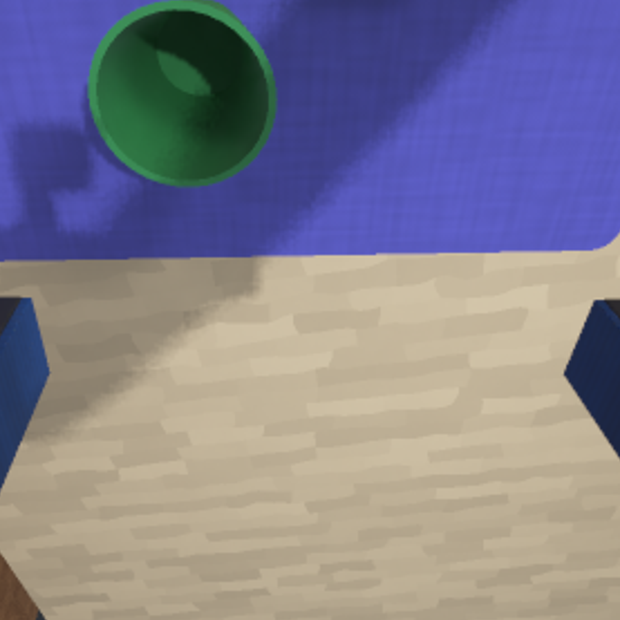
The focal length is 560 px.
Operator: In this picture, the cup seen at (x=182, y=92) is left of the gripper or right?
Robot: left
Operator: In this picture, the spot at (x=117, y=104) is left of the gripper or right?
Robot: left
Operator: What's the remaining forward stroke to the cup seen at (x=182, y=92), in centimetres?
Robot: 22.2 centimetres
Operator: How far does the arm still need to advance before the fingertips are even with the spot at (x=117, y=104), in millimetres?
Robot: 161 millimetres
